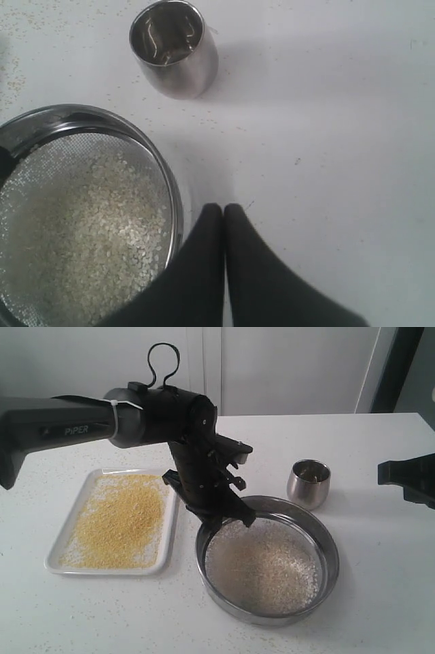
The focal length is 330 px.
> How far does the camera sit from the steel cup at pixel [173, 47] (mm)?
338 mm
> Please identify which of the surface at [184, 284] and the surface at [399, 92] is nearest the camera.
The surface at [184, 284]
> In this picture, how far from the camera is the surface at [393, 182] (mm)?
282 mm
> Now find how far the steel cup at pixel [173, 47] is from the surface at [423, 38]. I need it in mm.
238 mm
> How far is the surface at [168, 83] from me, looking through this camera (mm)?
302 mm
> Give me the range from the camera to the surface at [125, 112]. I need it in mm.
342 mm
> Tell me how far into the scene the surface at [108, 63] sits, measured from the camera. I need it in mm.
362 mm
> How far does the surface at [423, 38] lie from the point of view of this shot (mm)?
316 mm
